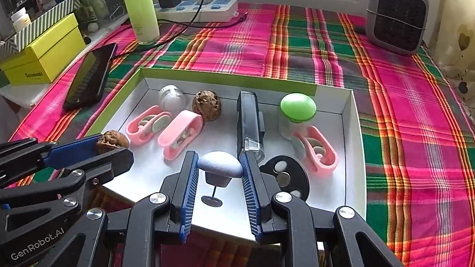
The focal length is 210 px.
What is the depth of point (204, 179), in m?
0.173
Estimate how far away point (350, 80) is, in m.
0.233
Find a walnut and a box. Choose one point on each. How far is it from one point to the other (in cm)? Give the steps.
Walnut: at (206, 102), depth: about 20.0 cm
Box: at (40, 62), depth: about 31.3 cm
Gap in the image plane: about 35.9 cm
Depth gap = 31.3 - 20.0 = 11.3 cm
Total distance = sqrt(gap in the image plane^2 + depth gap^2) = sqrt(35.9^2 + 11.3^2) = 37.6 cm
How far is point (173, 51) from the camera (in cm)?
33.6
